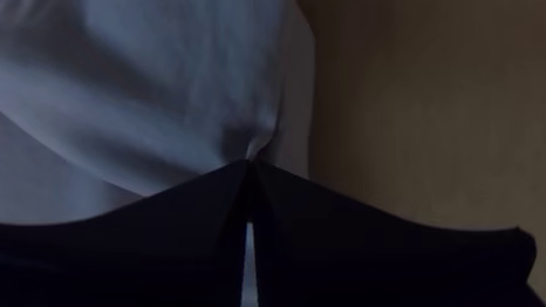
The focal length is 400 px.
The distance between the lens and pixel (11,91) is 16 centimeters.
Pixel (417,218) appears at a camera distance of 18 centimeters.
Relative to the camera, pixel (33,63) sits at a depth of 16 centimeters.
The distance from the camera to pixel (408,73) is 18 centimeters.
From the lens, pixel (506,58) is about 18 centimeters away.
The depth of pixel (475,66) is 18 centimeters.
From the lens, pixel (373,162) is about 19 centimeters away.
